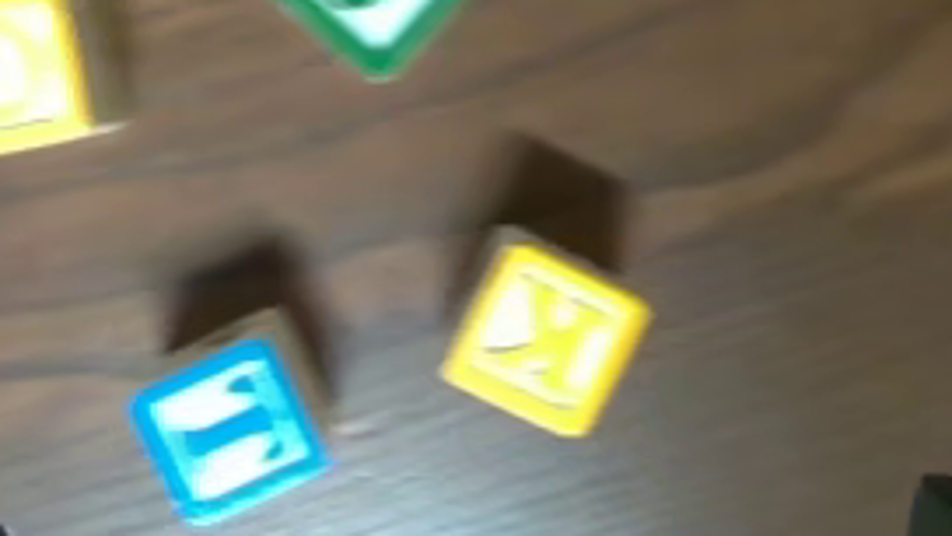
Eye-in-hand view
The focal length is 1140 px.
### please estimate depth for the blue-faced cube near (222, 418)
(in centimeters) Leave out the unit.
22.3

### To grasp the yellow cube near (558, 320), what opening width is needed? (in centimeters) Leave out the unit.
3.2

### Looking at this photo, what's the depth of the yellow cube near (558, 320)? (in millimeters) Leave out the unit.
222

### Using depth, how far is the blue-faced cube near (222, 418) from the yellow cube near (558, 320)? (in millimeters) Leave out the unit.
68

